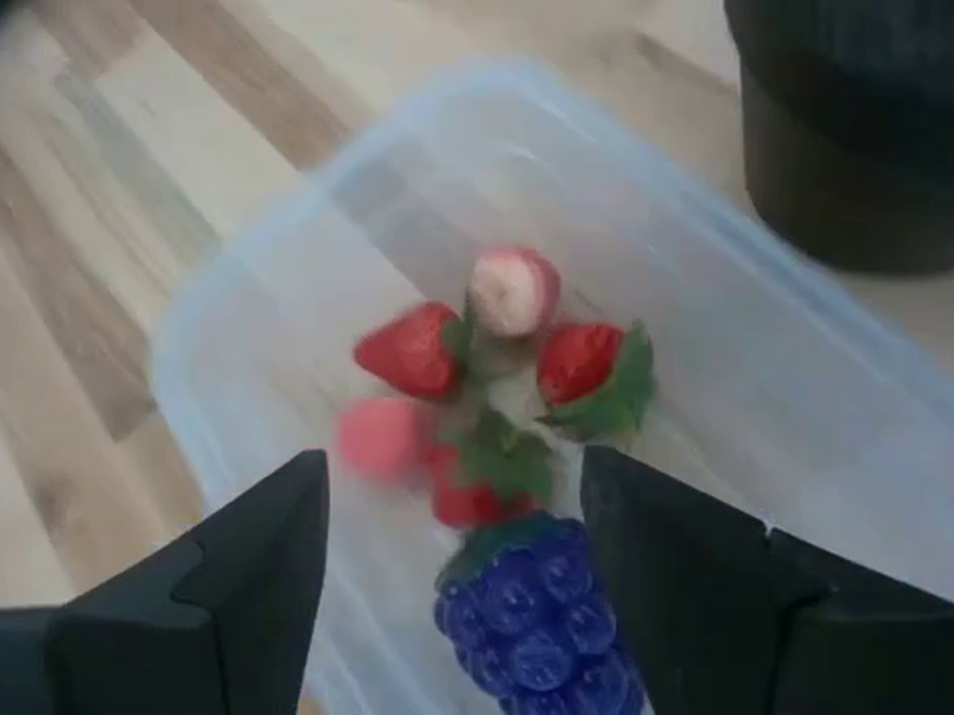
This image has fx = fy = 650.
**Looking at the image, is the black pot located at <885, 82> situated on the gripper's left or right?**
right

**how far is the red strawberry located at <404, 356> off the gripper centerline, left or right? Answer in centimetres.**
0.8 cm to the left

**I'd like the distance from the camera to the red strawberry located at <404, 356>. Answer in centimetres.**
about 19.8 cm

